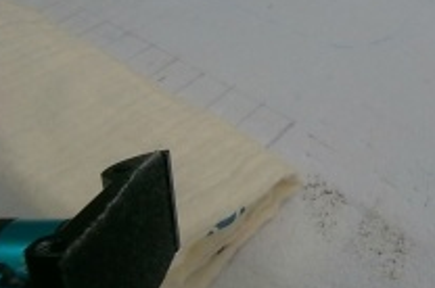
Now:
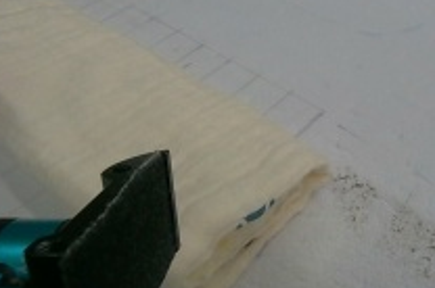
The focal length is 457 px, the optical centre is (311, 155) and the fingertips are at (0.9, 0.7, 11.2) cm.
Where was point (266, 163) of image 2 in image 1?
[238, 173]
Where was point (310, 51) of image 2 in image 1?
[282, 63]
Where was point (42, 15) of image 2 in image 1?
[21, 30]
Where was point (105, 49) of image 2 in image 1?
[82, 63]
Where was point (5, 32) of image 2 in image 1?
out of view
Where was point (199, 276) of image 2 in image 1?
[172, 282]
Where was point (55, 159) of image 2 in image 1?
[32, 172]
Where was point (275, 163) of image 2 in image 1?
[246, 173]
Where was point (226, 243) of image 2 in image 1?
[198, 249]
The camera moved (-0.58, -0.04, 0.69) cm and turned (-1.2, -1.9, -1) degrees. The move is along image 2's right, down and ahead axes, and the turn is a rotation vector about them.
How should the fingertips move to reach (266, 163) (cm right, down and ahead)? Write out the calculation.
Same point in image 1: (238, 173)
Lens distortion: small
With the camera's turn undone = (238, 173) rotated by (1.2, 1.9, 1) degrees = (253, 162)
Disparity in x = 253 - 266 = -13 px
Pixels from centre = 253 - 311 = -58 px
Depth = (focal length * move right - pixels from centre * move ahead) / disparity = (457 * (-0.58) - (-58) * 0.69) / (-13) = (-265.06 - (-40.02)) / (-13) = -225.04 / (-13) = 17.3 cm
Right of the camera = (x - centre x) * depth / focal length = (266 - 311) * 17.3 / 457 = -1.7 cm
Down from the camera = (y - centre y) * depth / focal length = (163 - 155) * 17.3 / 457 = 0.3 cm
From the fingertips = (right, down, depth) - fingertips = (-1.7, 0.3, 17.3) - (0.9, 0.7, 11.2) = (-2.6, -0.4, 6.1) cm
Between the fingers? no
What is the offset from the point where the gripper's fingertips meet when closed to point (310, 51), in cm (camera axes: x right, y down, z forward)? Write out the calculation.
Same point in image 1: (282, 63)
Lens distortion: small
With the camera's turn undone = (282, 63) rotated by (1.2, 1.9, 1) degrees = (299, 53)
Disparity in x = 299 - 310 = -11 px
Pixels from centre = 299 - 311 = -12 px
Depth = (focal length * move right - pixels from centre * move ahead) / disparity = (457 * (-0.58) - (-12) * 0.69) / (-11) = (-265.06 - (-8.28)) / (-11) = -256.78 / (-11) = 23.3 cm
Right of the camera = (x - centre x) * depth / focal length = (310 - 311) * 23.3 / 457 = -0.1 cm
Down from the camera = (y - centre y) * depth / focal length = (51 - 155) * 23.3 / 457 = -5.3 cm
From the fingertips = (right, down, depth) - fingertips = (-0.1, -5.3, 23.3) - (0.9, 0.7, 11.2) = (-1.0, -6.0, 12.1) cm
Between the fingers? no
